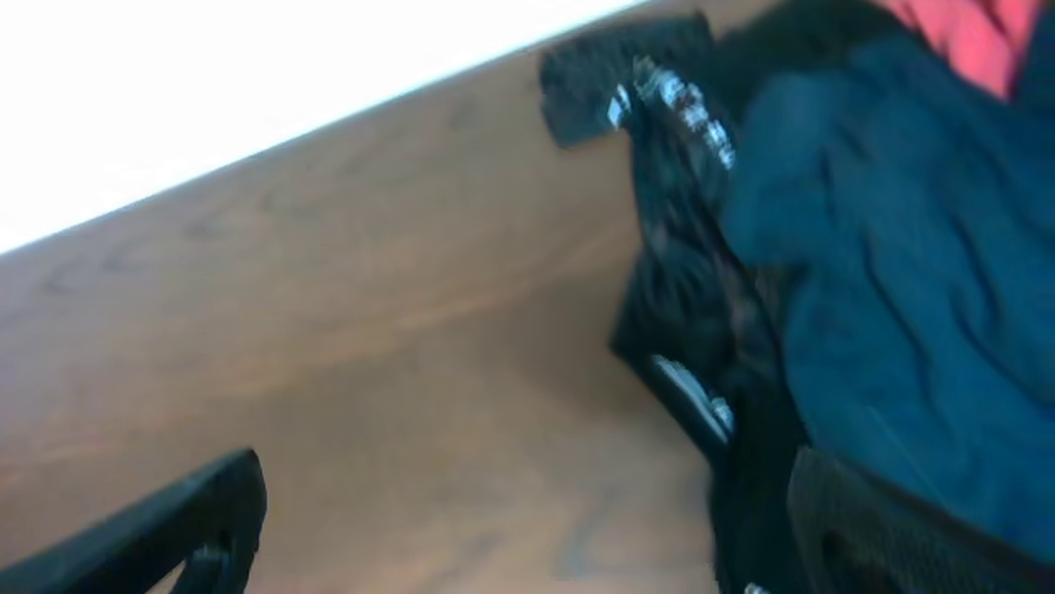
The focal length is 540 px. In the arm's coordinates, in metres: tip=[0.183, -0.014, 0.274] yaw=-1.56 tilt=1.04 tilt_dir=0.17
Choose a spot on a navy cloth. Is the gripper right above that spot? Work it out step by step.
Navy cloth: at (892, 200)
Going straight down, the gripper lands: below the image
Error right in the image ≈ 0.211 m
Error up in the image ≈ 0.251 m
Image right, in the arm's axes = (cos(yaw), sin(yaw)) = (cos(-1.56), sin(-1.56)) = (0.011, -1.000)
Image up, in the arm's axes = (-sin(yaw), cos(yaw)) = (1.000, 0.011)
Move = error right × image right + error up × image up = 0.211 × (0.011, -1.000) + 0.251 × (1.000, 0.011) = (0.253, -0.208) m
Target = tip + move = (0.183, -0.014) + (0.253, -0.208) = (0.436, -0.222) m
Length of the move = √(0.253² + (-0.208)²) = 0.328 m
Lined up (within 0.02 m)? 0.328 ≥ 0.02, so no
